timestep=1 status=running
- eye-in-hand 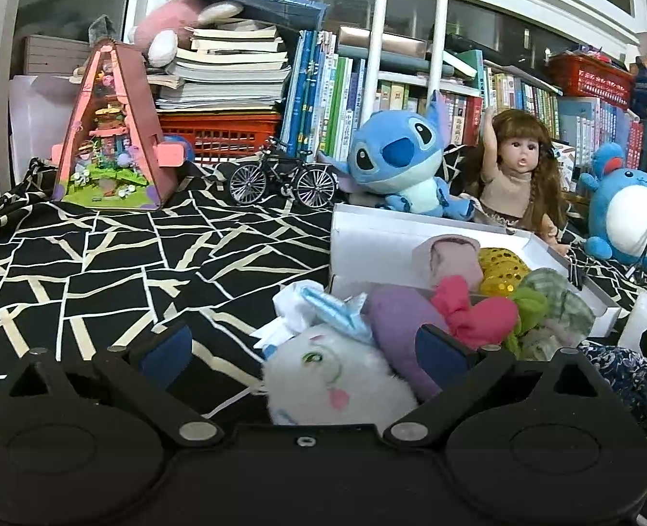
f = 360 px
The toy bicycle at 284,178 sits 57 cm from the camera.
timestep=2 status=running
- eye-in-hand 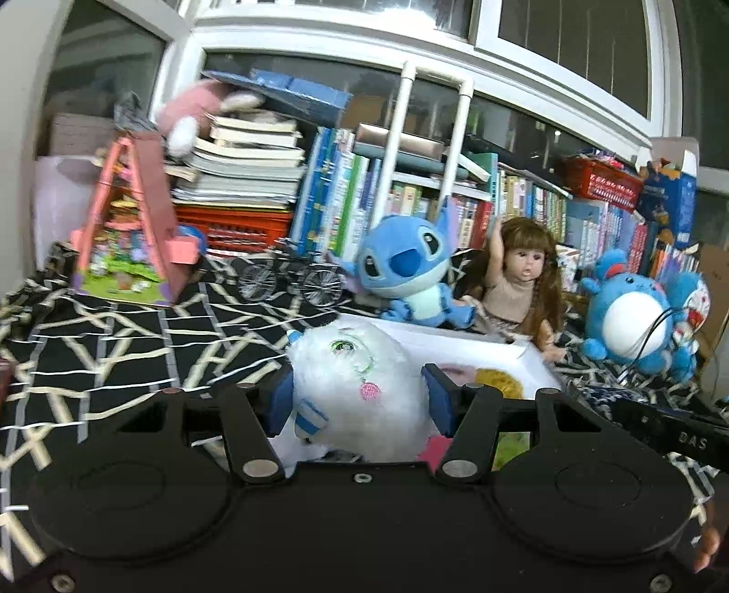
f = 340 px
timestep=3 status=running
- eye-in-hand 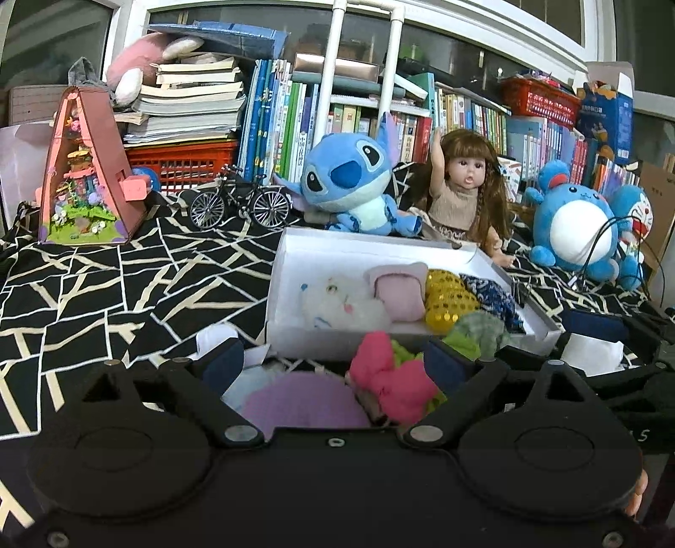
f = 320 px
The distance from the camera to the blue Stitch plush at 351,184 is 47 cm.
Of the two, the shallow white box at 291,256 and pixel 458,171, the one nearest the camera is the shallow white box at 291,256.
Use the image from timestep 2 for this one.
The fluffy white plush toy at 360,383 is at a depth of 13 cm.
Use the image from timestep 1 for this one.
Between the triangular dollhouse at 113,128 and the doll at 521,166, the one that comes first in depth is the triangular dollhouse.
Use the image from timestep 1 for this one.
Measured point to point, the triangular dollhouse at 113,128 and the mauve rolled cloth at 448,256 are 47 cm apart.
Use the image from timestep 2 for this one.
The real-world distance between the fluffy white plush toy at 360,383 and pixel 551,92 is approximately 93 cm.
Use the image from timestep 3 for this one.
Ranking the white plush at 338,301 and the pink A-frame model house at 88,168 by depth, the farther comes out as the pink A-frame model house.
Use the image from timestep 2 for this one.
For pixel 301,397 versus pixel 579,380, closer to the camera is pixel 301,397.
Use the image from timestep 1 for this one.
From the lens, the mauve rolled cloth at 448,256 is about 33 cm away.
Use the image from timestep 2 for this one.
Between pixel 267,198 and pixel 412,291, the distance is 28 cm.
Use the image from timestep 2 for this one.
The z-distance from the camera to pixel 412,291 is 53 cm.
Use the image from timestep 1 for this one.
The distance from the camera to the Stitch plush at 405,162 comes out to 50 cm.
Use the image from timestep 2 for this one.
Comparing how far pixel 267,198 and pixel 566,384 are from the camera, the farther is pixel 267,198.
